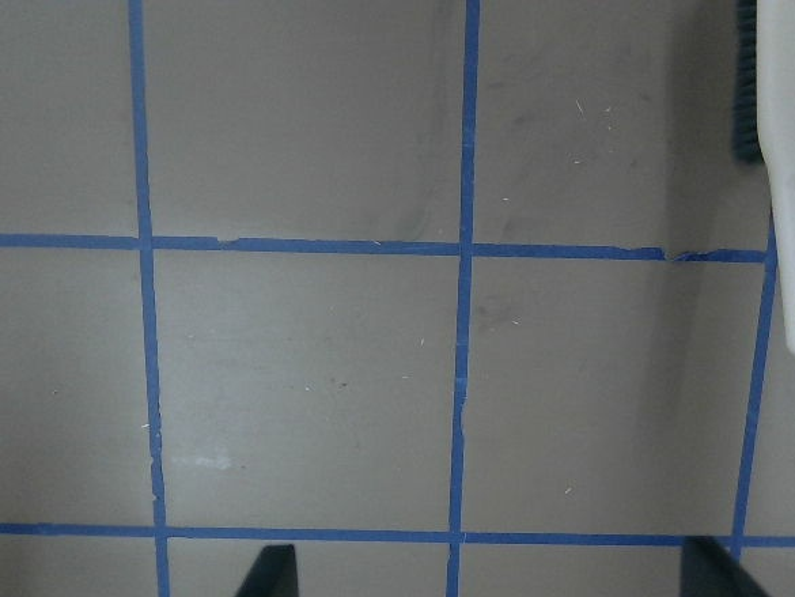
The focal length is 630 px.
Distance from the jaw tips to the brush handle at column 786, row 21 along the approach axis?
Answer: 27.5cm.
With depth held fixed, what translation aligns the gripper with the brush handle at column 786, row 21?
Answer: 21.2cm to the right, 23.1cm up.
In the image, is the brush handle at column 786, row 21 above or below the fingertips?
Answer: Above.
